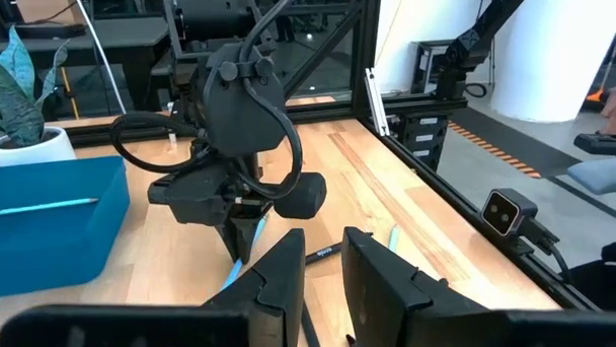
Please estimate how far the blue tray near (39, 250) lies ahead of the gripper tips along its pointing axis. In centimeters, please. 18
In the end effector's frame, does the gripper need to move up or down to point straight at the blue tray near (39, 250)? down
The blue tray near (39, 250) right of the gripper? No.
